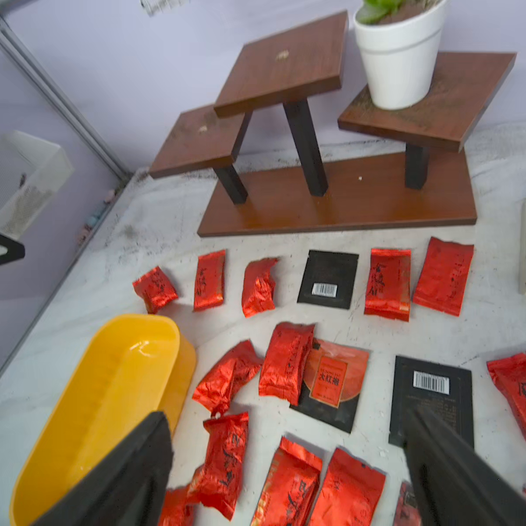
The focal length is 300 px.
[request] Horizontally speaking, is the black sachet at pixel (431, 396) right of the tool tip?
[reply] Yes.
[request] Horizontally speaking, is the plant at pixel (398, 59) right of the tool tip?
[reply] Yes.
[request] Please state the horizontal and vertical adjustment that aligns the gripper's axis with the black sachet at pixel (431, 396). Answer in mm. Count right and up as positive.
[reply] (159, -183)
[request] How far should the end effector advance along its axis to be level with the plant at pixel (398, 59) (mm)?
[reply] 287
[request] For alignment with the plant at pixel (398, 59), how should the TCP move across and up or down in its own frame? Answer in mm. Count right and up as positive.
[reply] (111, 121)
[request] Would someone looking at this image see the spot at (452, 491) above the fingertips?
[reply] No.
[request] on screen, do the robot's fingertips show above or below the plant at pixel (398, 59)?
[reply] Below.
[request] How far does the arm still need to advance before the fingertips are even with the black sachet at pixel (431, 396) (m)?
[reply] 0.164
